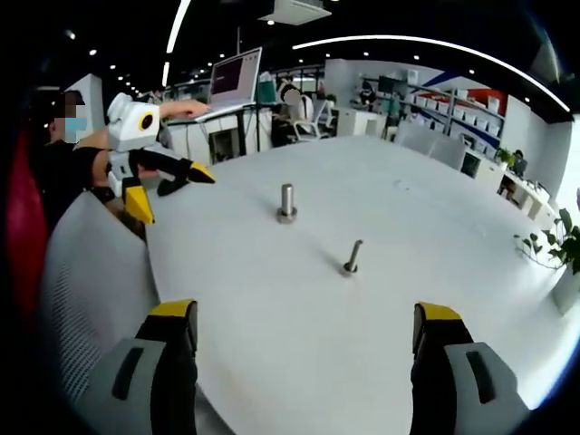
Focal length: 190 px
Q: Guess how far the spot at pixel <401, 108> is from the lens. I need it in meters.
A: 3.093 meters.
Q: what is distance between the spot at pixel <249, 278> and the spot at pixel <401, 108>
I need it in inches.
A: 172.2 inches.
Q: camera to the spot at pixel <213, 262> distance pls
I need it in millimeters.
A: 257 millimeters.
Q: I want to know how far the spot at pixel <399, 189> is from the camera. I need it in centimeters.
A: 45.9 centimeters.
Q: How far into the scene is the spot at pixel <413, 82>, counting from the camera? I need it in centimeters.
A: 299.6 centimeters.
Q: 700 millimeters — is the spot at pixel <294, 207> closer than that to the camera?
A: Yes.
